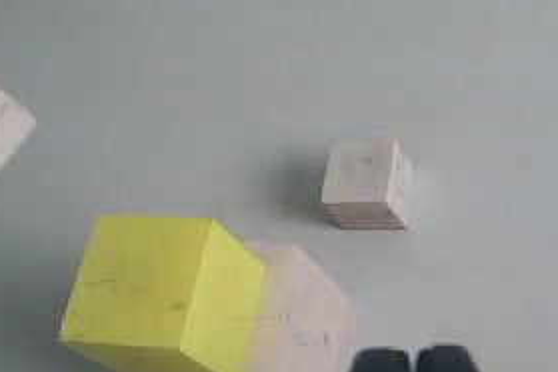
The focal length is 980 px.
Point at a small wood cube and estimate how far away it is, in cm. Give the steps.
Pixel: (371, 171)
Endpoints: (325, 184), (413, 184)
Span in the image = 413 - 325 = 88 px
Physical span ≈ 5.1 cm
Distance from the camera = focal length × physical span / span in the image = 980 × 5.1 / 88 = 56.8 cm
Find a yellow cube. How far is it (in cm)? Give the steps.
Pixel: (167, 301)
Endpoints: (77, 279), (254, 315)
Span in the image = √((254 - 77)² + (315 - 279)²) = 181 px
Physical span ≈ 8.0 cm
Distance from the camera = focal length × physical span / span in the image = 980 × 8.0 / 181 = 43.3 cm
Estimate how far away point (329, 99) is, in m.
0.63
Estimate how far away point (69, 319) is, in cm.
43.1
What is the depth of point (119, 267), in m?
0.43
